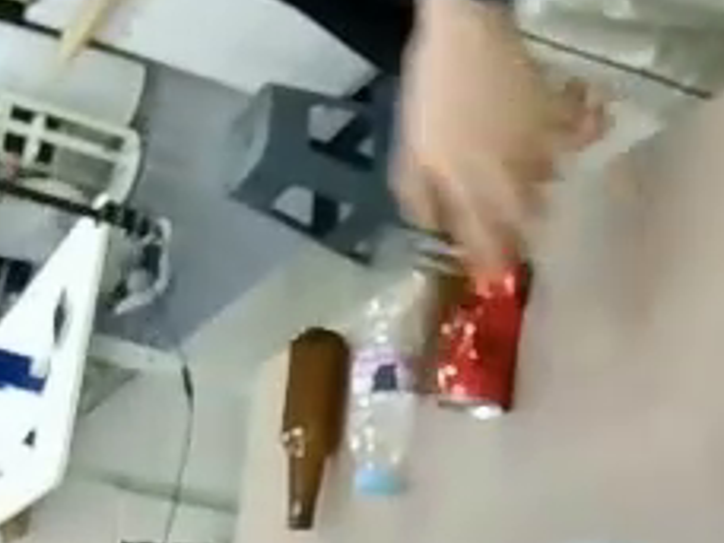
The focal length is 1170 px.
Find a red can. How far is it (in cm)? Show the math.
Location: (477, 344)
Endpoints: (441, 332), (519, 344)
Apparent span = sqrt((519 - 441)^2 + (344 - 332)^2) = 79 px
Real span: about 5.9 cm
Distance from the camera = focal length * real span / apparent span = 1170 * 5.9 / 79 = 87.4 cm
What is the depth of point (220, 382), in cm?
352.5
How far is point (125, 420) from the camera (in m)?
3.205
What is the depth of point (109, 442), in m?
3.181
